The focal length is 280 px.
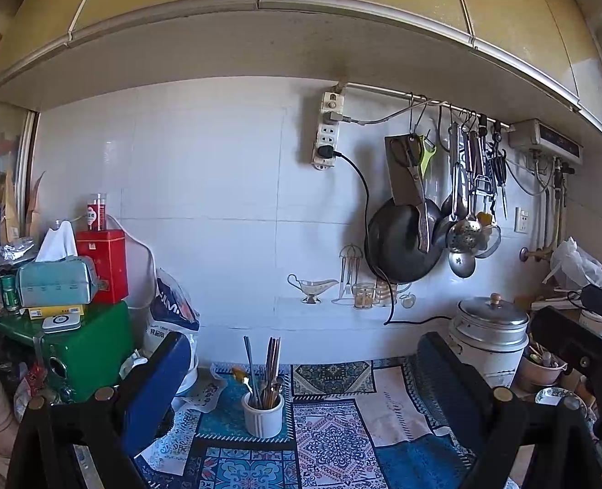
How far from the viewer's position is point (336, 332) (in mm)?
761

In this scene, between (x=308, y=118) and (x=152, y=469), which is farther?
(x=308, y=118)

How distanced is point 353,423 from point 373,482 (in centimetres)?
19.4

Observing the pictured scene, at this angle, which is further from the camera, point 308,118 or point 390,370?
point 390,370

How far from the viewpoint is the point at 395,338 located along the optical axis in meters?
0.78

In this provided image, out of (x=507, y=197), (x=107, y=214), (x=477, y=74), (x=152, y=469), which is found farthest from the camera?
(x=507, y=197)

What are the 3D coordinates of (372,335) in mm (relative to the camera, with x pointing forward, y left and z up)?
(772, -208, -266)

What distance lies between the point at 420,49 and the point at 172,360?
62.7 cm

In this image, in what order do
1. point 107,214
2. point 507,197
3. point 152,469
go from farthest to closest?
1. point 507,197
2. point 107,214
3. point 152,469

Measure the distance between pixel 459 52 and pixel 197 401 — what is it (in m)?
1.00

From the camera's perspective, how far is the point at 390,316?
769 mm

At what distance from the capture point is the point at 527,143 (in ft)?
2.10

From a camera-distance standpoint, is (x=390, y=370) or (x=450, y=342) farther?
(x=390, y=370)

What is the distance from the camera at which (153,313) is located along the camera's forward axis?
0.63m

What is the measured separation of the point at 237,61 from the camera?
0.55m

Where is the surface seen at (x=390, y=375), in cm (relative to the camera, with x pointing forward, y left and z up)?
(75.2, -27.1, -39.6)

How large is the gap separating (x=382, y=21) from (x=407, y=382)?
90.3cm

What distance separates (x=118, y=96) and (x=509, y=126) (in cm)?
118.5

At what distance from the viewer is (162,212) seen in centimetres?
67.7

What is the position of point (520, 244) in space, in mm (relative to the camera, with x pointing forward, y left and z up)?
(782, -791, 8)

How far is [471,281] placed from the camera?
2.560 ft

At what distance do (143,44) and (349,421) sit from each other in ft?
3.25

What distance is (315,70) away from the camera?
603 mm
